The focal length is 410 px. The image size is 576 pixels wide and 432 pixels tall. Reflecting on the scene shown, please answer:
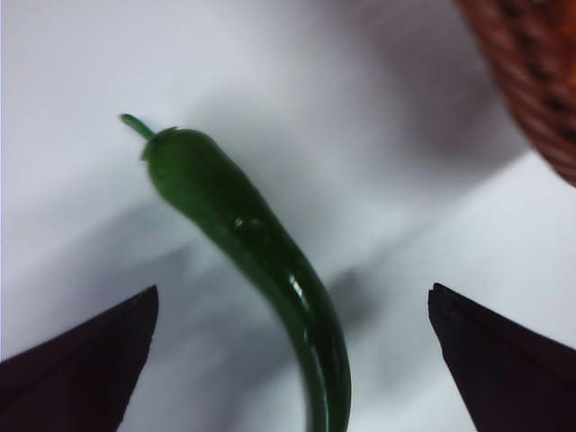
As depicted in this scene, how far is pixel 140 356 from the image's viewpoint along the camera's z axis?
0.118 m

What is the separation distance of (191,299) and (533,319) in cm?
16.0

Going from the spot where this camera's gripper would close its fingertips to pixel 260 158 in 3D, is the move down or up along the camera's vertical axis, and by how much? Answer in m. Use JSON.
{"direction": "up", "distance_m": 0.054}

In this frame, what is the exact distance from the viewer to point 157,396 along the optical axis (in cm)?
17.7

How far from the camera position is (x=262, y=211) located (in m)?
0.168

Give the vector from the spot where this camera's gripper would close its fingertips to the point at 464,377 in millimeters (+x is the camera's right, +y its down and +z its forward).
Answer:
(46, 17, -21)

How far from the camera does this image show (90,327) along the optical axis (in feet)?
0.330

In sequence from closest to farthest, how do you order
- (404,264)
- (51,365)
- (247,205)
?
(51,365) → (247,205) → (404,264)

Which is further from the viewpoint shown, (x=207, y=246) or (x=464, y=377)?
(x=207, y=246)

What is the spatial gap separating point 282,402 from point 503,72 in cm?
15.6

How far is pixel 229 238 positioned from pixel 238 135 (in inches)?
2.19

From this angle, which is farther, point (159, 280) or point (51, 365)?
point (159, 280)

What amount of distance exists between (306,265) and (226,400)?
0.228 feet

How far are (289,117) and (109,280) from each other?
11.0 cm

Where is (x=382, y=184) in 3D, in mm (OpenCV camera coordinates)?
(41, -15, 193)

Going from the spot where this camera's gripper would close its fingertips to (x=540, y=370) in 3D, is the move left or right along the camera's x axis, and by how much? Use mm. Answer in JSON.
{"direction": "right", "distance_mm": 50}

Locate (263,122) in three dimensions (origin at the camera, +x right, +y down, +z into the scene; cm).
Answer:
(-1.5, -4.5, 19.4)

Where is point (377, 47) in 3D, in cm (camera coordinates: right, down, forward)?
(4.1, -8.3, 20.2)

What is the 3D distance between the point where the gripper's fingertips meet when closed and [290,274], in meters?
0.031

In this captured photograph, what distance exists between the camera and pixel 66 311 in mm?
179

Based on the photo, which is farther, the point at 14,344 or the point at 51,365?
the point at 14,344

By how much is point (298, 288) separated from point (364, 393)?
0.065 metres

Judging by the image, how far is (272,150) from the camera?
0.193 metres

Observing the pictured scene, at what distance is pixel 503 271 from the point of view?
19.4 centimetres

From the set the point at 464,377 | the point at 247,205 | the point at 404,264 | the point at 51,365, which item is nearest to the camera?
the point at 51,365

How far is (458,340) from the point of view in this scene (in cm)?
11.4

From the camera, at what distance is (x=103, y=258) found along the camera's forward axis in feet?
0.601
